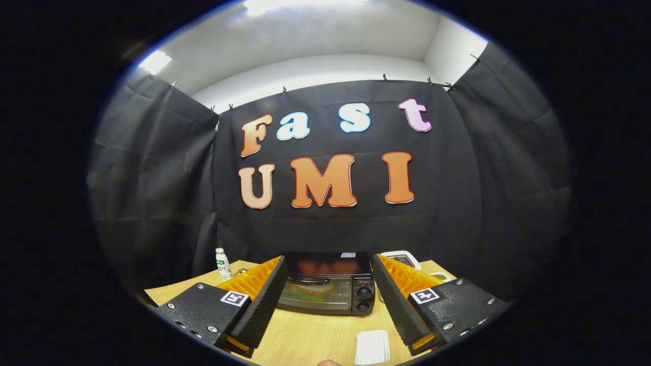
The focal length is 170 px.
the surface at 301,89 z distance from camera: 96.8 cm.
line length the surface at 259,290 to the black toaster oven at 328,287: 32.5 cm.
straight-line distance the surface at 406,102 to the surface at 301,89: 71.8 cm.
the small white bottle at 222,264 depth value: 47.1 cm.
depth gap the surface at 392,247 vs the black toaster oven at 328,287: 39.5 cm.
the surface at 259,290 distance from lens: 8.1 cm.
